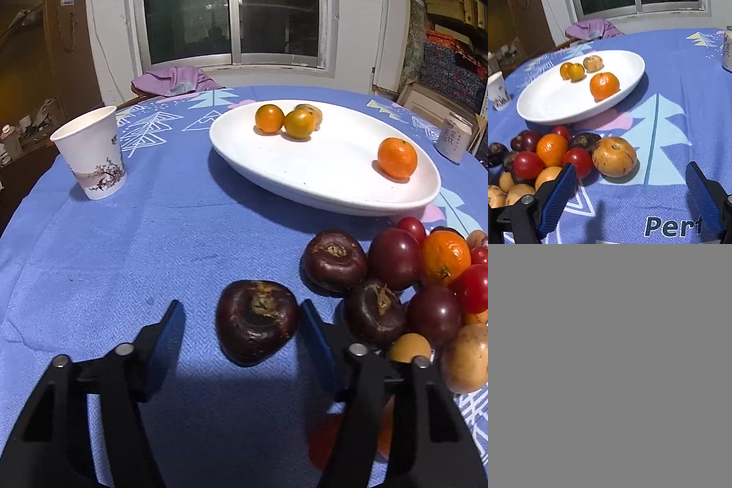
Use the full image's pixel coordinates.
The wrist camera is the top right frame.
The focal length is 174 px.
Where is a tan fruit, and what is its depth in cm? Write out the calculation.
Location: (614, 156)
Endpoints: (598, 141), (629, 172)
Size in pixels = sqrt((629 - 598)^2 + (172 - 141)^2) = 44 px
True size ≈ 4.3 cm
Distance from the camera = focal length * true size / size in pixels = 174 * 4.3 / 44 = 17.0 cm
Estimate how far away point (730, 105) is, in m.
0.23
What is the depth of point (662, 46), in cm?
45.6
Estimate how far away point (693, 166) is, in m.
0.10
